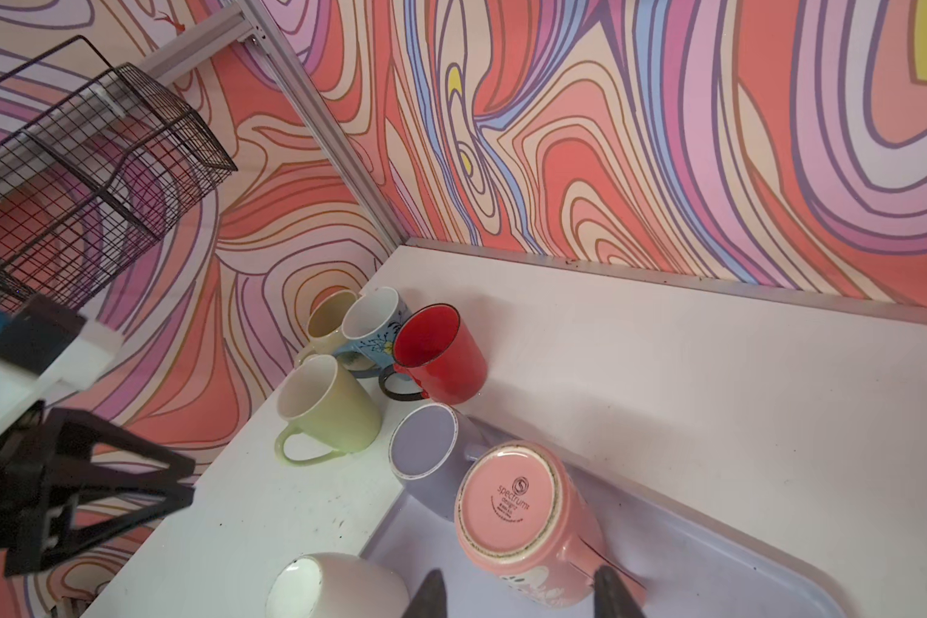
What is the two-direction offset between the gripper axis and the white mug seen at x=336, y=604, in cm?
13.2 cm to the left and 21.2 cm down
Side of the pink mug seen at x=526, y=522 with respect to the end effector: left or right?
right
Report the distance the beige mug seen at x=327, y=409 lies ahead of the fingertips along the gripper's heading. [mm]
approx. 319 mm
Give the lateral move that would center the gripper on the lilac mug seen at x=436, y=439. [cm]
6.5 cm to the left
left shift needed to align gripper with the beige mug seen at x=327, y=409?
yep
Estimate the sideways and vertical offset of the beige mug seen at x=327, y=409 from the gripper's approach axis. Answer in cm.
20.0 cm to the left and 16.4 cm down
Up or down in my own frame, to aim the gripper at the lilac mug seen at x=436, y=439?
down
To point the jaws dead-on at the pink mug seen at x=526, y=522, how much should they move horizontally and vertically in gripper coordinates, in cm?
1.1 cm to the right and 12.3 cm down
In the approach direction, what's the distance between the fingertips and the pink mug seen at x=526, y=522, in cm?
approx. 13.0 cm
